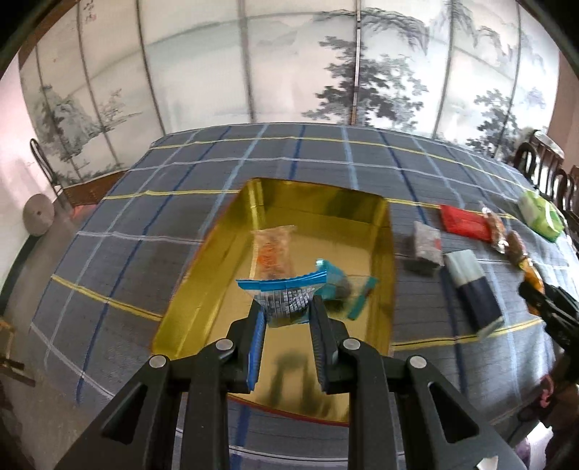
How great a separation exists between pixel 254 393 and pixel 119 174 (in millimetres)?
1664

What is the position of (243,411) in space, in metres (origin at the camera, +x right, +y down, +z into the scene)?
(-0.038, 0.141, 0.148)

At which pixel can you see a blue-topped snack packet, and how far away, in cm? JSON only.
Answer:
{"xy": [285, 298], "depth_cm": 10.4}

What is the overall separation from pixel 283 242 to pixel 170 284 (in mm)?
142

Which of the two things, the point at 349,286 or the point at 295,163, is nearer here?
the point at 349,286

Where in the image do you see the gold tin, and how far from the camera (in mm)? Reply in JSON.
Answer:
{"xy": [203, 289], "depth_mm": 214}

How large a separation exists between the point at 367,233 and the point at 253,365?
0.24 m

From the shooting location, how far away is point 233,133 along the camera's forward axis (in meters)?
0.52

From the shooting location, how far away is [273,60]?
2.406ft

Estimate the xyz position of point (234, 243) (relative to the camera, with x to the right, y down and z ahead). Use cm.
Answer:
(-6.6, -0.2, 26.6)

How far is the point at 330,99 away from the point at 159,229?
3.075 ft

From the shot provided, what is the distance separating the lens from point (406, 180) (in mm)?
356

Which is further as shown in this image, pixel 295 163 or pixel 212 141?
pixel 212 141

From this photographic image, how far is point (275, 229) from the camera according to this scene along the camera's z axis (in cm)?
25.2

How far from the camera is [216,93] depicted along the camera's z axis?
855 millimetres

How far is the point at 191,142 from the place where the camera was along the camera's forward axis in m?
0.51

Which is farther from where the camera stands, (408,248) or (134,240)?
(134,240)

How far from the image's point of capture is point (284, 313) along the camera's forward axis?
0.349 feet

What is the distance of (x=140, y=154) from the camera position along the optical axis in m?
1.08
